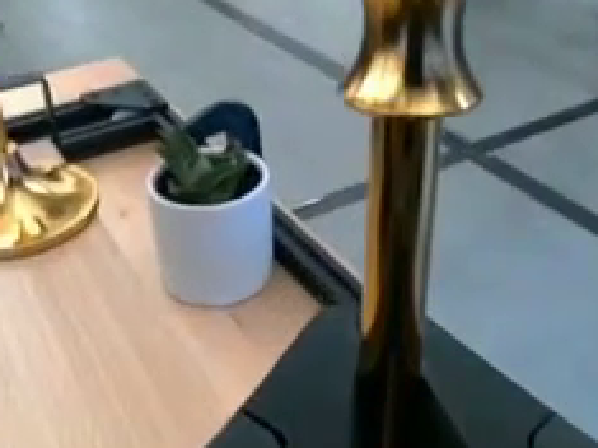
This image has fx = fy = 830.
Suppose the image is mirrored so that its top and bottom trade places. Is the white potted plant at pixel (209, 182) then on the right or left side?
left
If air were blown at the white potted plant from the photo's middle outward, which way would the white potted plant be pushed, right or left?
left
